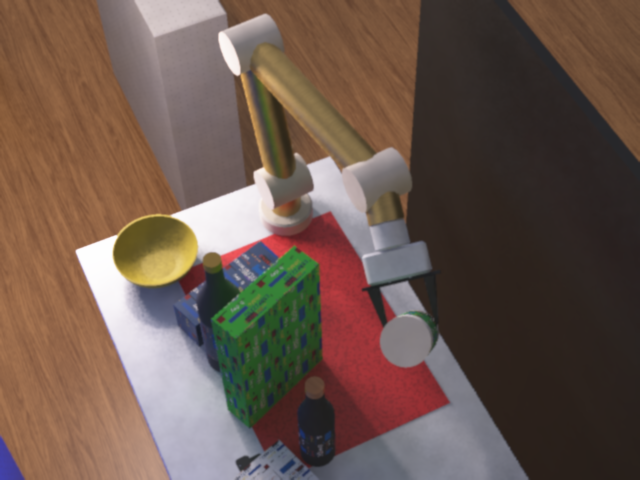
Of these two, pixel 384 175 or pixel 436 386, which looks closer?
pixel 384 175

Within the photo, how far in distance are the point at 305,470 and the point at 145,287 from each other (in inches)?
18.19

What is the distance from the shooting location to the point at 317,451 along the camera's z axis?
1.891m

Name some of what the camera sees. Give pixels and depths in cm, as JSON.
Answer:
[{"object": "box", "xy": [270, 336], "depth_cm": 183.1}]

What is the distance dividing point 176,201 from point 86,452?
825 millimetres

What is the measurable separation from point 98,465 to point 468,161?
4.396ft

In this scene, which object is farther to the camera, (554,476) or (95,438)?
(95,438)

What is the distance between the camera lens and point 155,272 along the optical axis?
7.128 ft

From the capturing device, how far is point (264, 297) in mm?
1782

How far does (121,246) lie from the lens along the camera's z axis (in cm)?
217.2

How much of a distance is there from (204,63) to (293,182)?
85.4 centimetres

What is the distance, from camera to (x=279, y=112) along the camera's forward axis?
2047 millimetres

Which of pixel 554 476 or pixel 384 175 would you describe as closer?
pixel 384 175

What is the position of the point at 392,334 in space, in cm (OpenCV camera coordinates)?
(10.8, 14.0, 171.2)

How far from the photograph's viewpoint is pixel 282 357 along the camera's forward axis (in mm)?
1916

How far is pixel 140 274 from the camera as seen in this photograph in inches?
85.41

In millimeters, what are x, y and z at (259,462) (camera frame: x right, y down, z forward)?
(-101, 372, 1928)

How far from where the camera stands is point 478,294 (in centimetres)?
239.4
